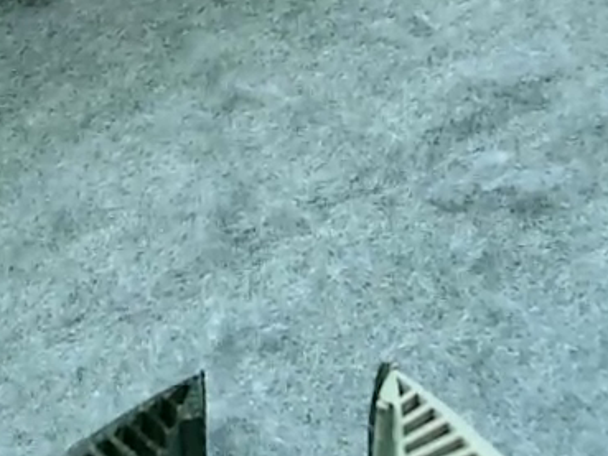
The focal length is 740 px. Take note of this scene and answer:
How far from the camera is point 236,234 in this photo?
0.204 m

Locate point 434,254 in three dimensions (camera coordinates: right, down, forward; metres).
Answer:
(0.033, 0.007, 0.192)

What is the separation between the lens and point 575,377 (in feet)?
0.555

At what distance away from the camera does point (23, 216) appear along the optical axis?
0.723ft

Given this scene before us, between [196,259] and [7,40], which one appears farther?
[7,40]

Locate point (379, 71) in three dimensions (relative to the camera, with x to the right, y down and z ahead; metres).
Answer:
(0.022, -0.045, 0.224)

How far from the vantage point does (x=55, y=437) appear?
18.0 cm

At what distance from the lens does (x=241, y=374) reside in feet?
0.600

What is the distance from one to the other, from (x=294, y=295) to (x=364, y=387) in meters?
0.031

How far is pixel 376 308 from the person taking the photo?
0.187 meters

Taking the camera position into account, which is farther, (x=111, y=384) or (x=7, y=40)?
(x=7, y=40)

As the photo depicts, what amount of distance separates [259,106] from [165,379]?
0.089 meters

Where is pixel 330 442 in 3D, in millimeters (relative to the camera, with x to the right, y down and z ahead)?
(6, 50, 171)

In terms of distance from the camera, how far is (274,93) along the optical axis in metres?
0.228

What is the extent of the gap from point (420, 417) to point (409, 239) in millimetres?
85

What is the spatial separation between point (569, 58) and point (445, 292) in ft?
0.256

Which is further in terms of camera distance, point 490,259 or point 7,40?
point 7,40

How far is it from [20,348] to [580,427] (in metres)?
0.141

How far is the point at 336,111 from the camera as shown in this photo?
0.720 feet

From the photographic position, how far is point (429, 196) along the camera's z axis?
201mm

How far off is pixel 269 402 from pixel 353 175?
68 millimetres
